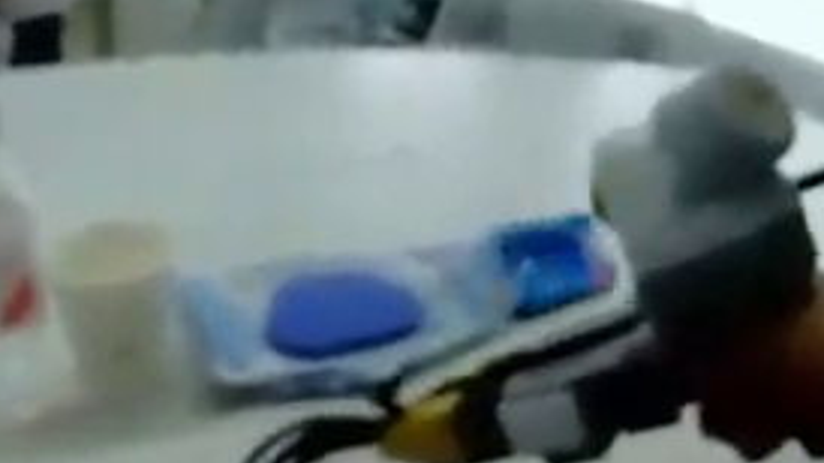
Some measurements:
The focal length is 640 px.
**Question:** What's your best estimate of how long the white paper cup is in mm? No need to be exact.
**Answer:** 94mm

**Question:** Need depth of the white paper cup from the camera. Answer in mm. No need to be exact.
**Answer:** 309mm

